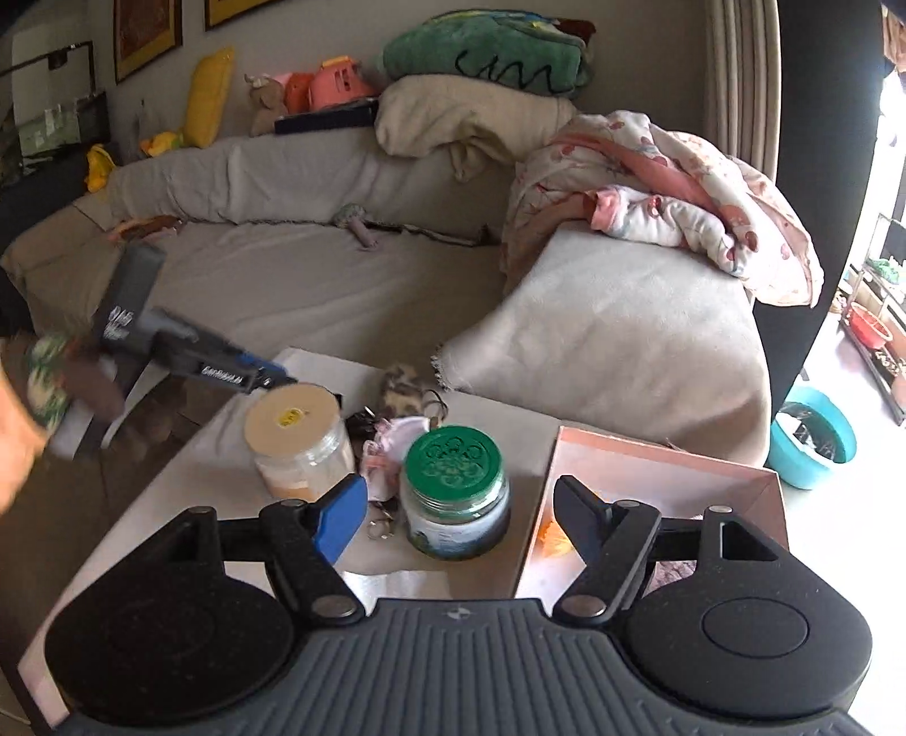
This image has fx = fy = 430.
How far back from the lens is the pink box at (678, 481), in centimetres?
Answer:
Depth: 31.0 cm.
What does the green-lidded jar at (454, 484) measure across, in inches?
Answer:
Somewhere near 2.9 in.
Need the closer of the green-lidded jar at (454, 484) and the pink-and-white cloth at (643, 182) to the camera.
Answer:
It looks like the green-lidded jar is nearer.
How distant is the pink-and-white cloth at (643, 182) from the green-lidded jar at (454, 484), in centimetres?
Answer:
roughly 43.8 cm
